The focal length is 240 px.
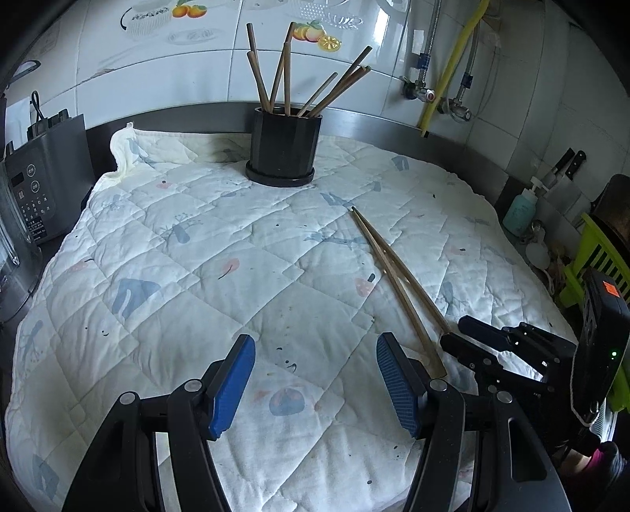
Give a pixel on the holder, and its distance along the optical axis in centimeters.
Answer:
(284, 148), 30.9 centimeters

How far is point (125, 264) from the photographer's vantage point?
7.42 inches

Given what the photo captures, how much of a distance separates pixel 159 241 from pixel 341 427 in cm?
24.5

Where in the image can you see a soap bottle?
[522,209]

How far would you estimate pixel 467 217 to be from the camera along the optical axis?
406 mm

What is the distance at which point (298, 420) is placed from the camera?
0.133m

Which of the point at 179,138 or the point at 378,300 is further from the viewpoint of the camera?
the point at 179,138

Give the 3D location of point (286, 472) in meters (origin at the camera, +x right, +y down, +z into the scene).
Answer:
(-0.017, 0.118, 0.108)

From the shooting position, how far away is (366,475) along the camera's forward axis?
11.1 cm

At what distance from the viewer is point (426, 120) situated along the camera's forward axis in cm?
46.4

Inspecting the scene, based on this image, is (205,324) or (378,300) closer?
(205,324)

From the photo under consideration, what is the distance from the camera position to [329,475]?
4.31 inches

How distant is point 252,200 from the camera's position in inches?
11.95

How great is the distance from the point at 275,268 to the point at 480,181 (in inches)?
25.45

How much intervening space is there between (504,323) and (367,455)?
222 mm

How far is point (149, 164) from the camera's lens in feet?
1.092

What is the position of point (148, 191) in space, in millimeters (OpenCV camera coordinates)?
(-252, -124, 287)

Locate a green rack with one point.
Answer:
[595, 256]

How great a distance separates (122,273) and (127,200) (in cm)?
16.4

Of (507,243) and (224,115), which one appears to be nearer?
(224,115)
